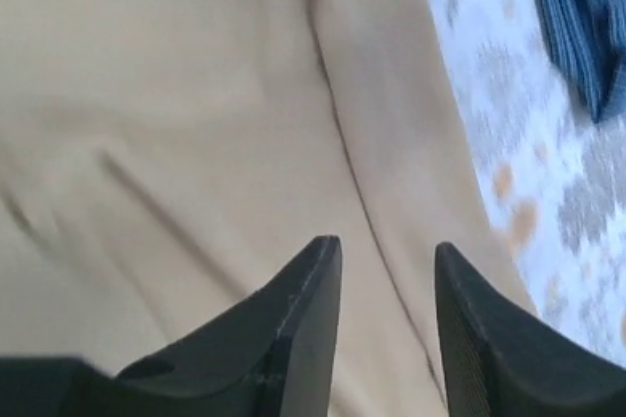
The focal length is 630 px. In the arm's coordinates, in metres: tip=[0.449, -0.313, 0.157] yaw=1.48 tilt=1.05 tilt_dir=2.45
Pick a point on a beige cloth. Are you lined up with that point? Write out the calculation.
Beige cloth: at (167, 74)
Spot straight below the gripper: (149, 204)
Gap right in the image ~ 0.009 m
Gap up in the image ~ 0.050 m
Image right, in the arm's axes = (cos(yaw), sin(yaw)) = (cos(1.48), sin(1.48)) = (0.091, 0.996)
Image up, in the arm's axes = (-sin(yaw), cos(yaw)) = (-0.996, 0.091)
Move = gap right * image right + gap up * image up = 0.009 * (0.091, 0.996) + 0.050 * (-0.996, 0.091) = (-0.049, 0.014) m
New position = tip + move = (0.449, -0.313) + (-0.049, 0.014) = (0.400, -0.299) m
Distance to move = sqrt((-0.049)**2 + 0.014**2) = 0.051 m
Lined up (within 0.02 m)? 0.051 >= 0.02, so no
